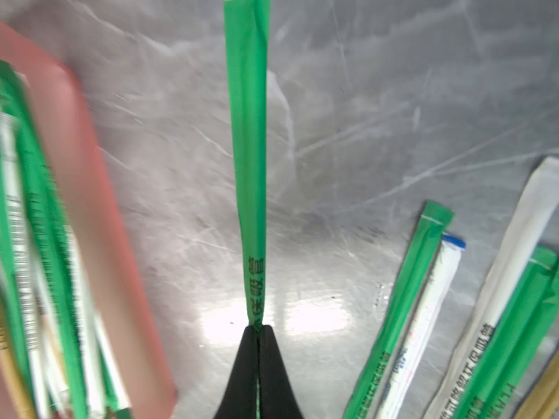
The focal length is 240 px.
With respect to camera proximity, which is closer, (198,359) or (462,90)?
(462,90)

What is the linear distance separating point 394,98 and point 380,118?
1.1 cm

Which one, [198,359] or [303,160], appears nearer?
[303,160]

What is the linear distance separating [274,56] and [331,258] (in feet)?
0.373

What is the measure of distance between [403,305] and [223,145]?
5.38 inches

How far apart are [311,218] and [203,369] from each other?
0.419 ft

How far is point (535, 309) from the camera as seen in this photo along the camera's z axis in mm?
131

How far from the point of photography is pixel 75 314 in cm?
15.7

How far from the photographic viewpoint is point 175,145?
0.146 metres

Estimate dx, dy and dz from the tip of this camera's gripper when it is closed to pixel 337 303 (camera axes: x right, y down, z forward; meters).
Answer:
(0.042, 0.004, 0.051)

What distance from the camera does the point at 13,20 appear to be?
0.488 ft

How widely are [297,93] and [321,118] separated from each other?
1.9 cm

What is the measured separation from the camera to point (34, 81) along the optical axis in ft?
0.389

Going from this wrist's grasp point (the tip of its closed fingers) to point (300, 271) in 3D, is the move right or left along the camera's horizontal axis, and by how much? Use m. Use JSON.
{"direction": "right", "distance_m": 0.020}

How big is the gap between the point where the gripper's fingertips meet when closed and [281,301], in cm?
5.6

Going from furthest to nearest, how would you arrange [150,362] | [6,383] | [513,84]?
[6,383] > [150,362] > [513,84]

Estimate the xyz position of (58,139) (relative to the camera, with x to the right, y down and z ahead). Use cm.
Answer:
(-12.7, -3.8, 12.3)

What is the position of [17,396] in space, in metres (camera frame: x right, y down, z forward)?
(-0.218, 0.145, 0.178)

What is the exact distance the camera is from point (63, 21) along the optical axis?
0.145m

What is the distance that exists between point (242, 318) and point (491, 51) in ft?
0.626

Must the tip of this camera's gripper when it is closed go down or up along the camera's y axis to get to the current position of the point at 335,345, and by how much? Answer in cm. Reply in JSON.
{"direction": "down", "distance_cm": 2.9}

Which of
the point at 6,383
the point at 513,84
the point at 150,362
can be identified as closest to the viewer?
the point at 513,84

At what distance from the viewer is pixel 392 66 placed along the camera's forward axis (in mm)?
127

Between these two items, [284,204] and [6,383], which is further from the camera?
[6,383]

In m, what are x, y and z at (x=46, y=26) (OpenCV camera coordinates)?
(-0.162, -0.118, 0.147)

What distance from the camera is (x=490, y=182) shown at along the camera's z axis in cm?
12.9

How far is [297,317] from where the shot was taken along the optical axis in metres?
0.151
